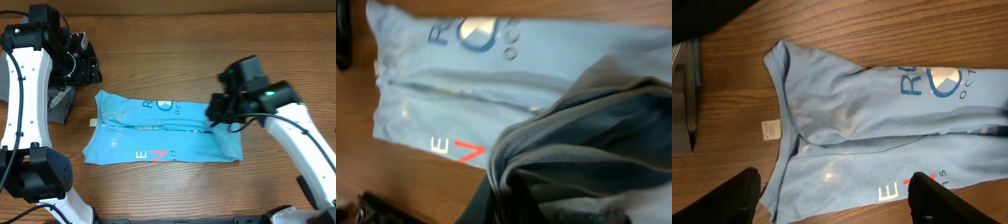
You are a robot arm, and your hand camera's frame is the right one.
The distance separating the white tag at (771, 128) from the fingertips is 212 mm.
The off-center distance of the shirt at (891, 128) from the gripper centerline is 78 mm right.
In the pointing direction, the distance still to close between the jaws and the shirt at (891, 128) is 197 mm.
